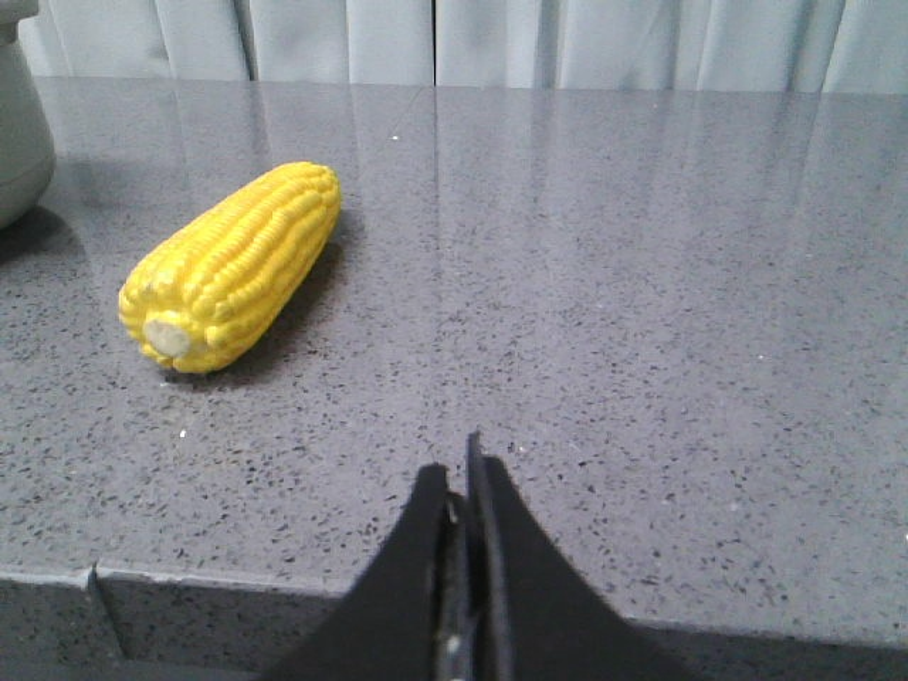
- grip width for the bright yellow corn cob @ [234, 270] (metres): 0.05
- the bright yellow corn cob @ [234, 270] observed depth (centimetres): 26
